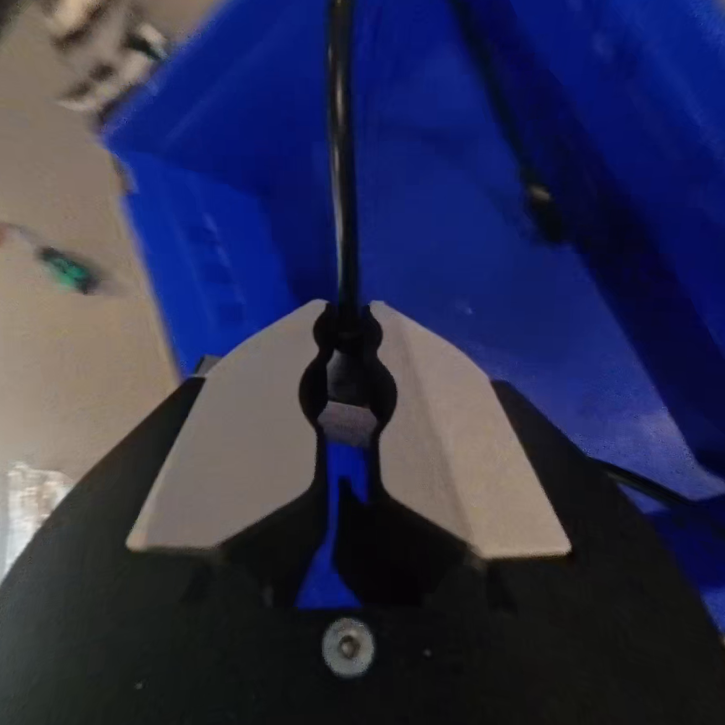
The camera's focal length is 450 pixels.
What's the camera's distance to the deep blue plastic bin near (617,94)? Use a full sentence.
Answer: The distance from the camera to the deep blue plastic bin near (617,94) is 0.173m.
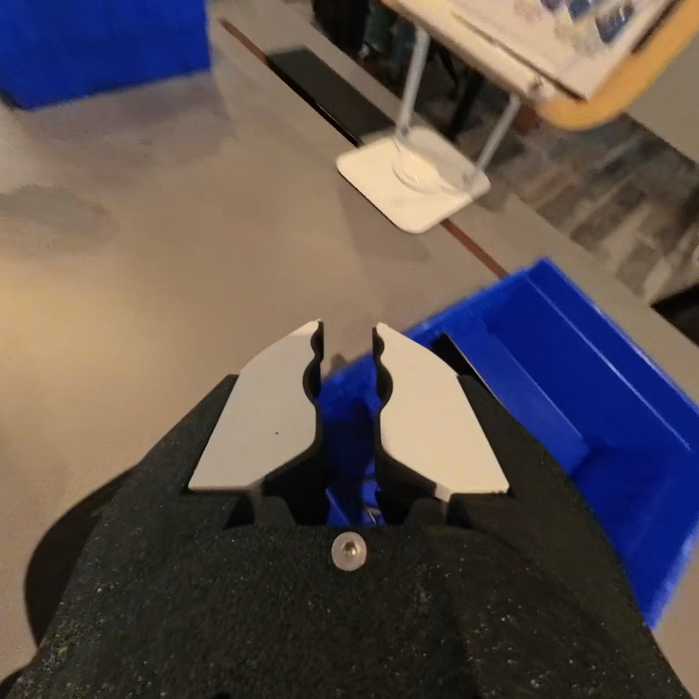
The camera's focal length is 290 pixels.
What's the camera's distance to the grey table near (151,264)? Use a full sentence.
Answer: The distance from the camera to the grey table near (151,264) is 0.310m.
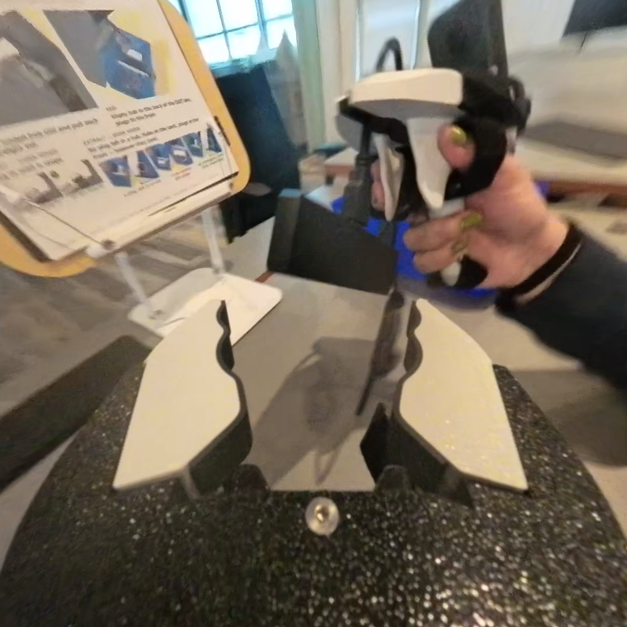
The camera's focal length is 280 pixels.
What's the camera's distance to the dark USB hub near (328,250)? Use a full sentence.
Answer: The distance from the camera to the dark USB hub near (328,250) is 0.116m.
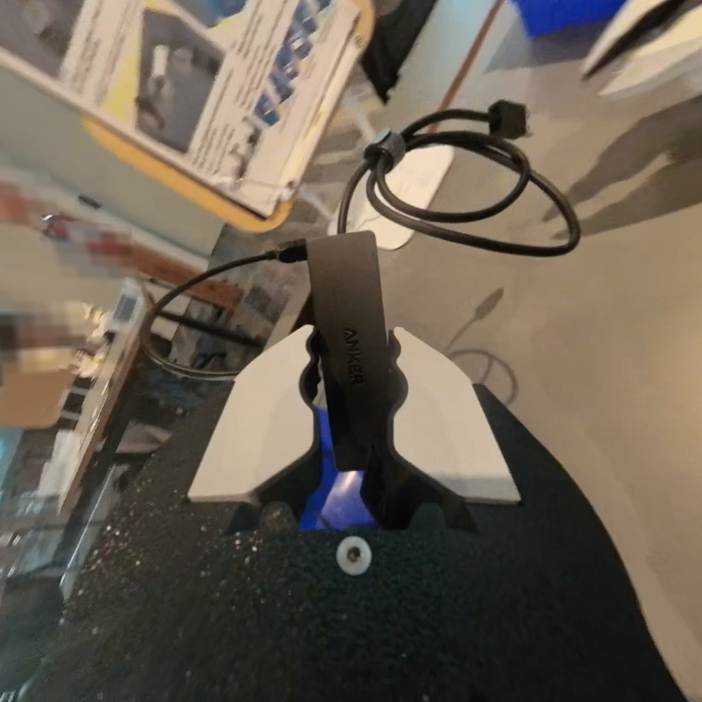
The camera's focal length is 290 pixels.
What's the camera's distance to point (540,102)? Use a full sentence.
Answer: The distance from the camera to point (540,102) is 0.360m.
